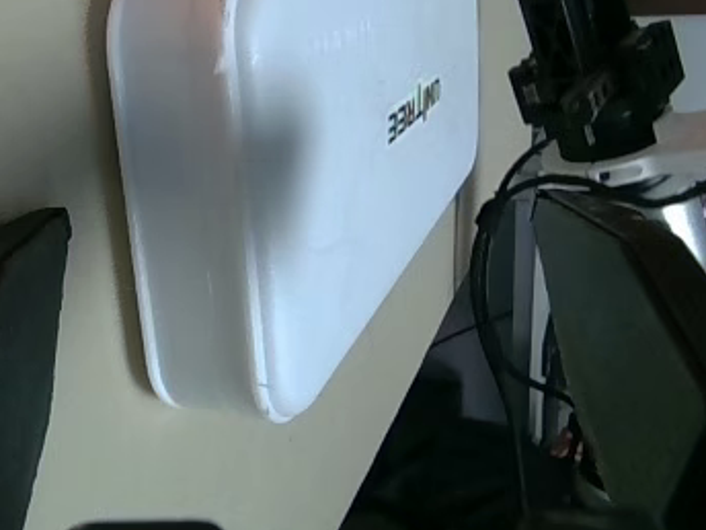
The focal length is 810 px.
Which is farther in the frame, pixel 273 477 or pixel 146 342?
pixel 273 477

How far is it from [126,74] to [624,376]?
0.09m

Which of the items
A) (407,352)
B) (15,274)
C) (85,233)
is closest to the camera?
(15,274)

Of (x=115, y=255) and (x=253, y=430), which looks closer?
(x=115, y=255)

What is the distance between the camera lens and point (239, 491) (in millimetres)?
206

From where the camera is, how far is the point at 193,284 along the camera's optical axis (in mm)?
141

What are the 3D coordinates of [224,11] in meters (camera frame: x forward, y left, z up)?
(0.122, 0.020, 0.039)

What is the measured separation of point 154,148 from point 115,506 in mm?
69

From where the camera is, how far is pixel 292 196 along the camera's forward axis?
5.63 inches

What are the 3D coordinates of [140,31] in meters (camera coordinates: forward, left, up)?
(0.127, 0.035, 0.038)

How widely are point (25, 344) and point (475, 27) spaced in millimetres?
223

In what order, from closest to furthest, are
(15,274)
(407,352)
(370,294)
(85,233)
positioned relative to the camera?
(15,274), (85,233), (370,294), (407,352)

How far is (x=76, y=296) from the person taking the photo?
5.27 inches

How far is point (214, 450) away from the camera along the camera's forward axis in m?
0.19

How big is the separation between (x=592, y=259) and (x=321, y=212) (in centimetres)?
6.0

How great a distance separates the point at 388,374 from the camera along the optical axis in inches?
13.41

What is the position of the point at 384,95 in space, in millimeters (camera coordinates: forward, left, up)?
(188, -7, 39)

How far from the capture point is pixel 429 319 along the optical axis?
40.7cm

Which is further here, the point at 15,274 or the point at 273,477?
the point at 273,477

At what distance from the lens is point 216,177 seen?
0.13 meters

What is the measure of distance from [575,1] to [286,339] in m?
0.26

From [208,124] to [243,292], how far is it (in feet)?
0.10

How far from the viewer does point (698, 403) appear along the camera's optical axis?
83 mm
